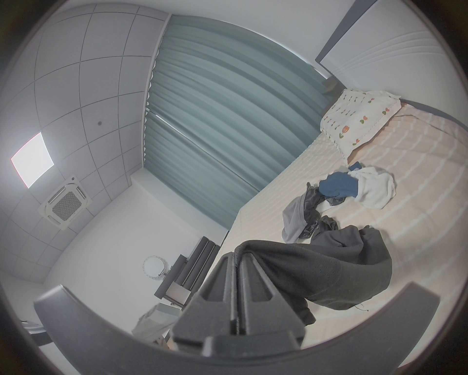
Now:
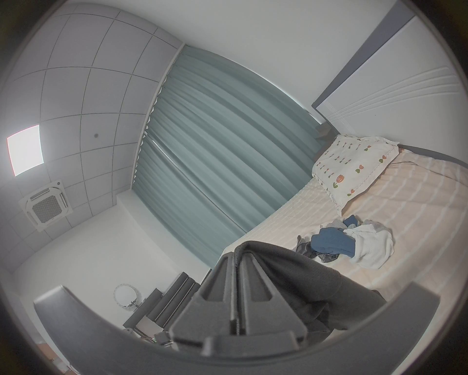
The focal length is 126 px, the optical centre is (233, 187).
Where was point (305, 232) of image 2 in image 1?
[314, 181]
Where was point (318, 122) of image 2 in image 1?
[324, 77]
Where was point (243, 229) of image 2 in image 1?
[256, 188]
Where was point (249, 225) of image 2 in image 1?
[261, 184]
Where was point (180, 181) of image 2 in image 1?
[190, 150]
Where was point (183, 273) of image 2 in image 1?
[203, 237]
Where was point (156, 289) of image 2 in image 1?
[180, 255]
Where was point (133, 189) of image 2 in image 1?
[145, 167]
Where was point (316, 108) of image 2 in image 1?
[320, 62]
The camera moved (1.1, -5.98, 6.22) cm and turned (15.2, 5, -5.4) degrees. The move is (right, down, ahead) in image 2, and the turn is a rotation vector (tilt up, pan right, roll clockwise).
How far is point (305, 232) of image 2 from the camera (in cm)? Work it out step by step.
In image 1: (314, 181)
Lens distortion: too large to triangulate
Depth by eye ≈ 63.4 cm
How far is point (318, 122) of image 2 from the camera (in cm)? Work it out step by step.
In image 1: (324, 77)
Lens distortion: too large to triangulate
Depth by eye ≈ 111.2 cm
